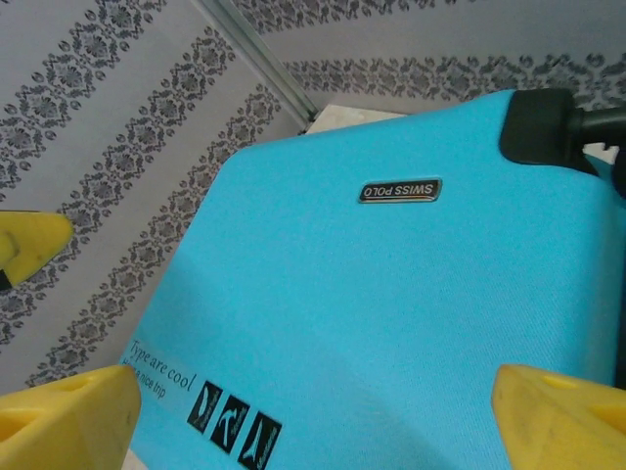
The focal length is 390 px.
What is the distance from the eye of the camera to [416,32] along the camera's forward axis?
435 millimetres

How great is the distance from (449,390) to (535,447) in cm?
8.6

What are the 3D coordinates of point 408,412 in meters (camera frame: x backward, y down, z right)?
(-0.165, 0.075, 0.041)

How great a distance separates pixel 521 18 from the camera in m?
0.337

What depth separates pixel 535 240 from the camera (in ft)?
0.556

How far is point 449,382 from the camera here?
161mm

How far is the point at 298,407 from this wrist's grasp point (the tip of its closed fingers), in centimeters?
11.8

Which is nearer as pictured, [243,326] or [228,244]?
[243,326]

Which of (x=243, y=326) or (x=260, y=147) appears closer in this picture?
(x=243, y=326)

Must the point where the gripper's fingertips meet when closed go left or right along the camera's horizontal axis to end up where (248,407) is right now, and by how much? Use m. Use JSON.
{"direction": "left", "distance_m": 0.037}

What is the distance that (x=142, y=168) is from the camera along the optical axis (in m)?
0.681

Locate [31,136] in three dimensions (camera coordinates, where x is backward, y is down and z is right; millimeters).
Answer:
(-577, -156, -427)

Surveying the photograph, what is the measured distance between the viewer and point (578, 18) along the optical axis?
1.005ft

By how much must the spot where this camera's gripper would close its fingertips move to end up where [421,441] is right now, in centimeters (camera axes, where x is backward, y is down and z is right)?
(-6.3, 4.7, 4.4)

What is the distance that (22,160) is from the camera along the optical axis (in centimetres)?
58.0

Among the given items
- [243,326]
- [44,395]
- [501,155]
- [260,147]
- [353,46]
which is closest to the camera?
[44,395]

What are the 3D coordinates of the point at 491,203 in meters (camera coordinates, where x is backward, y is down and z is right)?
(-0.192, -0.018, 0.089)

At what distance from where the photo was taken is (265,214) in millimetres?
304

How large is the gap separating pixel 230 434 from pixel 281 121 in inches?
26.90

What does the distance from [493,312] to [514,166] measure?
78 millimetres

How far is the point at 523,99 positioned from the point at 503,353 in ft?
0.470

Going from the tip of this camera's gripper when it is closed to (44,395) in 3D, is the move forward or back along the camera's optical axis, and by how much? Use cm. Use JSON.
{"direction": "back", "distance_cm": 1.9}

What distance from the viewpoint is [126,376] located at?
0.089 m

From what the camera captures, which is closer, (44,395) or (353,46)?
(44,395)

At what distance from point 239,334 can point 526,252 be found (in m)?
0.176

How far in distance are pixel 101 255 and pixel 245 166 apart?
46.7cm

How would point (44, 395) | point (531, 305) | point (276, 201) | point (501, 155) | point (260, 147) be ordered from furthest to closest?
point (260, 147), point (276, 201), point (501, 155), point (531, 305), point (44, 395)
